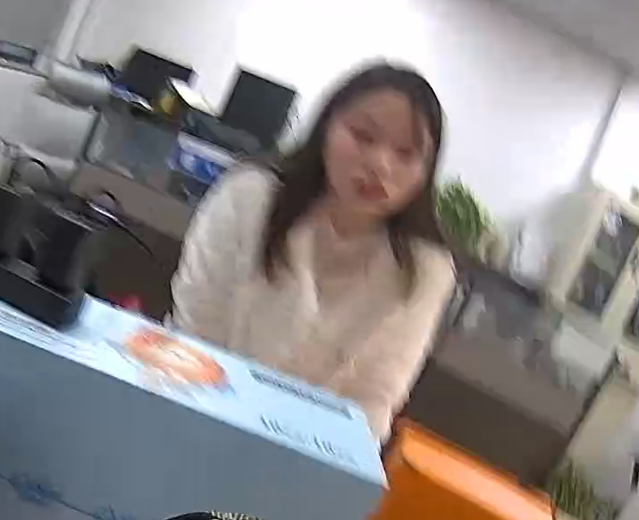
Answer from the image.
How far does the spot at (315, 213) sit from the spot at (315, 308)?
(A) 8.0 inches
(B) 5.6 inches
(C) 4.0 inches
(D) 11.2 inches
(B)
Find how much deeper the spot at (315, 213) is than the spot at (237, 439) in this image.
(A) 12.2 inches
(B) 18.1 inches
(B)
Guess how far the spot at (337, 460) is from the lens.
(A) 22.2 inches
(B) 13.1 inches
(A)
